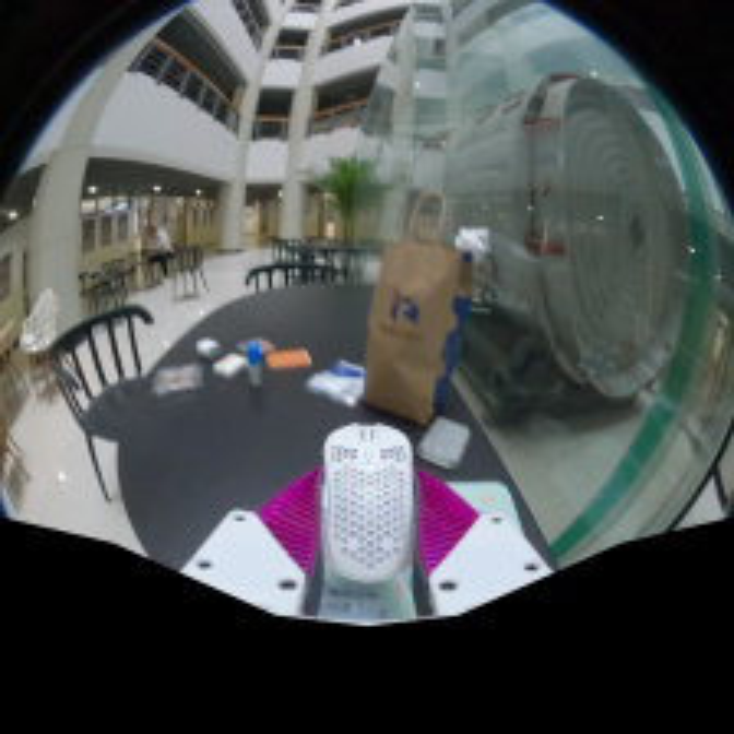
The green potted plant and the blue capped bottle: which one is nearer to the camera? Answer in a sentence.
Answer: The nearer to the camera, of the green potted plant and the blue capped bottle, is the blue capped bottle.
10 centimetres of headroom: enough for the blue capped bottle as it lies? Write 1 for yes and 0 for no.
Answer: 1
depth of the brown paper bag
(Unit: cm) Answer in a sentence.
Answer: The brown paper bag appears at a camera distance of 39.1 centimetres.
